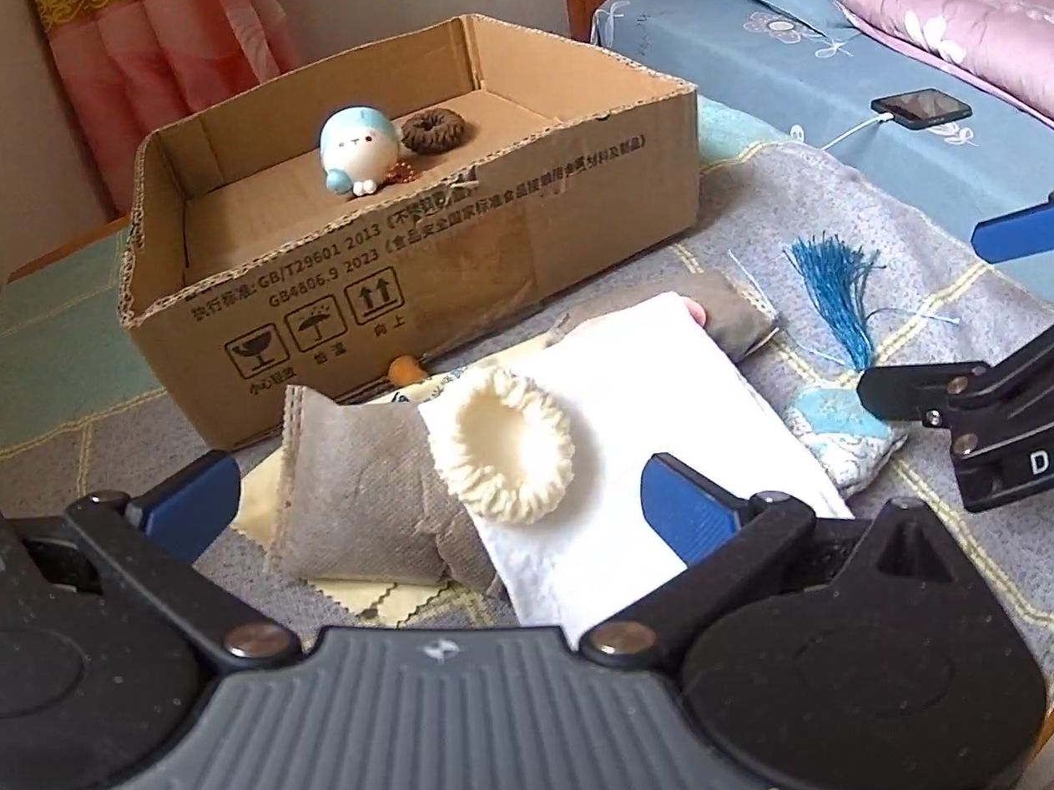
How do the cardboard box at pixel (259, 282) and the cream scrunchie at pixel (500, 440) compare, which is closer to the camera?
the cream scrunchie
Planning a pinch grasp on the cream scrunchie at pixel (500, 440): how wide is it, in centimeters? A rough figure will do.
4 cm
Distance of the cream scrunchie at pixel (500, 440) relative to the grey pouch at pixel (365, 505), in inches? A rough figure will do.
2 in
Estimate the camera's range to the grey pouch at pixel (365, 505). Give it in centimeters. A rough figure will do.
18 cm
